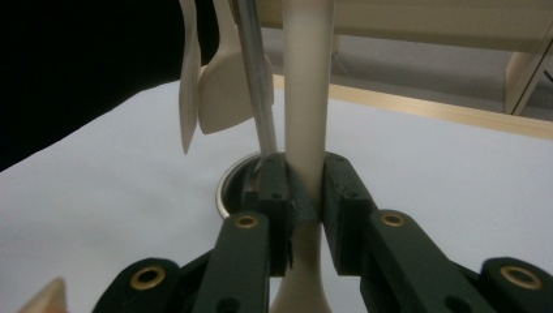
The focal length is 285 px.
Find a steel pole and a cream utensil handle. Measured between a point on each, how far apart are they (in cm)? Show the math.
Steel pole: pixel (257, 83), depth ≈ 25.4 cm
Cream utensil handle: pixel (307, 83), depth ≈ 7.8 cm
Offset in the image plane ≈ 5.1 cm
Depth offset = 25.4 - 7.8 = 17.6 cm
Distance = √(offset in the image plane² + depth offset²) = √(5.1² + 17.6²) = 18.3 cm
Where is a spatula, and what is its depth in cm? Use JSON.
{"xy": [225, 89], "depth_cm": 28.4}
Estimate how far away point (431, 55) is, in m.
2.079
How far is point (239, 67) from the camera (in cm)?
27.5
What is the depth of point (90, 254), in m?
0.300
